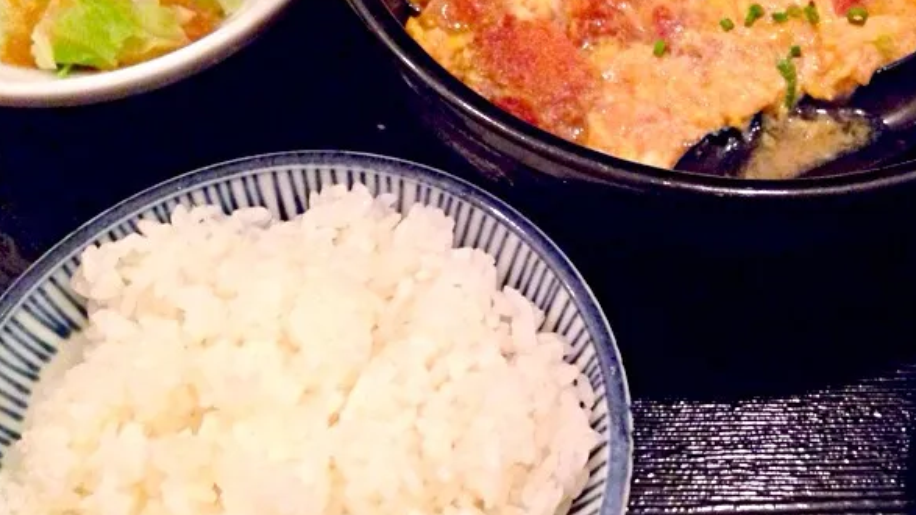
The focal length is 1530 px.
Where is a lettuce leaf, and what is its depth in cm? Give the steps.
Pixel: (111, 31)
Edge pixels: (46, 36), (183, 27)
Apparent size = √((183 - 46)² + (36 - 27)²) = 137 px
Physical size ≈ 3.1 cm
Depth = focal length × physical size / apparent size = 1530 × 3.1 / 137 = 34.6 cm
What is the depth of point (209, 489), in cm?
28.5
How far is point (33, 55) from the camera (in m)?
0.35
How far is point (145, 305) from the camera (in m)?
0.30
